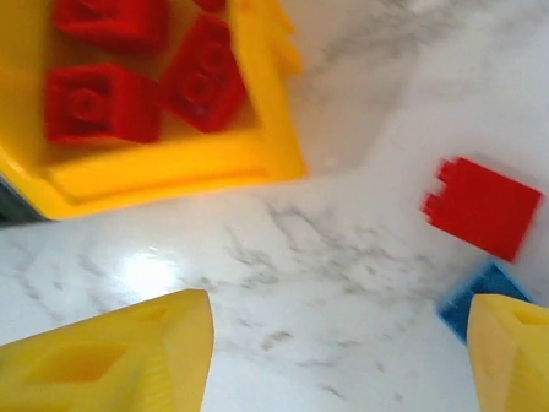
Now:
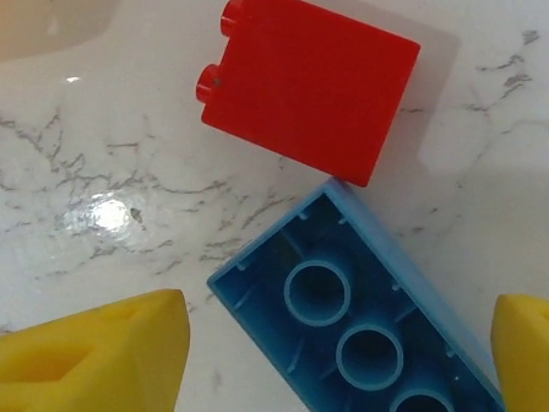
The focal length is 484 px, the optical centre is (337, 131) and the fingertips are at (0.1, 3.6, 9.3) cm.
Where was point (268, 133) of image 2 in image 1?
[464, 232]
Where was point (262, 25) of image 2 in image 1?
[465, 178]
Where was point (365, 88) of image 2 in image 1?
[517, 214]
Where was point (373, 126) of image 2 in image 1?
[520, 233]
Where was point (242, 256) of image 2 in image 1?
[453, 298]
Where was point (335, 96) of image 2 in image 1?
[500, 216]
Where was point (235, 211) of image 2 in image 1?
[430, 273]
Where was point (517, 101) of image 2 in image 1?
out of view
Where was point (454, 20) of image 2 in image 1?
out of view
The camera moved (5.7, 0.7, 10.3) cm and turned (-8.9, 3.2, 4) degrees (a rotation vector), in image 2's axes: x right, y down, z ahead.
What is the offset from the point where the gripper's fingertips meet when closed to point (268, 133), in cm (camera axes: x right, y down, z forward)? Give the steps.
In image 1: (464, 232)
Lens distortion: small
Corrected for the turn = (464, 232) rotated by (8.9, -3.2, -4) degrees = (437, 147)
Parallax in x = 437 - 268 = 169 px
Pixels from centre = 437 - 337 = 100 px
Depth = (focal length · move right - pixels from centre · move ahead) / parallax = (484 · 5.7 - 100 · 10.3) / 169 = (2758.8 - 1030) / 169 = 1728.8 / 169 = 10.2 cm
Right of the camera = (x - centre x) · depth / focal length = (268 - 337) · 10.2 / 484 = -1.5 cm
Down from the camera = (y - centre y) · depth / focal length = (133 - 131) · 10.2 / 484 = 0.0 cm
Offset = (right, down, depth) - fingertips = (-1.5, 0.0, 10.2) - (0.1, 3.6, 9.3) = (-1.6, -3.6, 0.9) cm
Would closing now pinch that exact spot? no
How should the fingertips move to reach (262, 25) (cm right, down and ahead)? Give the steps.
In image 1: (465, 178)
Lens distortion: small
Corrected for the turn = (465, 178) rotated by (8.9, -3.2, -4) degrees = (437, 95)
Parallax in x = 437 - 262 = 175 px
Pixels from centre = 437 - 337 = 100 px
Depth = (focal length · move right - pixels from centre · move ahead) / parallax = (484 · 5.7 - 100 · 10.3) / 175 = (2758.8 - 1030) / 175 = 1728.8 / 175 = 9.9 cm
Right of the camera = (x - centre x) · depth / focal length = (262 - 337) · 9.9 / 484 = -1.5 cm
Down from the camera = (y - centre y) · depth / focal length = (25 - 131) · 9.9 / 484 = -2.2 cm
Offset = (right, down, depth) - fingertips = (-1.5, -2.2, 9.9) - (0.1, 3.6, 9.3) = (-1.6, -5.8, 0.6) cm
Would closing now pinch that exact spot? no
